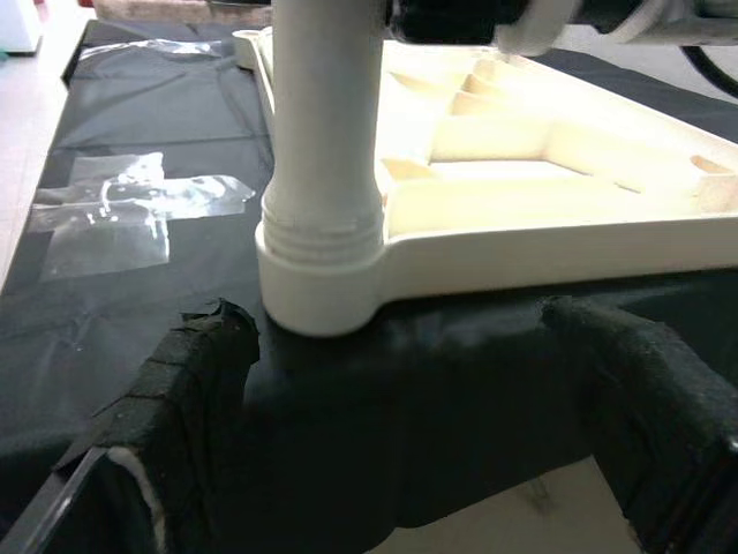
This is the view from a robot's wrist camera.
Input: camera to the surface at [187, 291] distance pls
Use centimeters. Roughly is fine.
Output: 22 cm
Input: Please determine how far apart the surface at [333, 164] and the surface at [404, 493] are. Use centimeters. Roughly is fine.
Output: 16 cm
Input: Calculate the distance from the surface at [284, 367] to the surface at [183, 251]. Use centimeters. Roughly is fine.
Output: 10 cm
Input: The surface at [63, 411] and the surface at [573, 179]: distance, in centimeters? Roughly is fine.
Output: 28 cm
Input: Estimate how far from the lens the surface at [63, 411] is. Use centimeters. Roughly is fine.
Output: 16 cm
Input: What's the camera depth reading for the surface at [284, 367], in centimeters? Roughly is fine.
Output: 19 cm
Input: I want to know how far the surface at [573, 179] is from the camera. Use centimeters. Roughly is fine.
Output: 28 cm
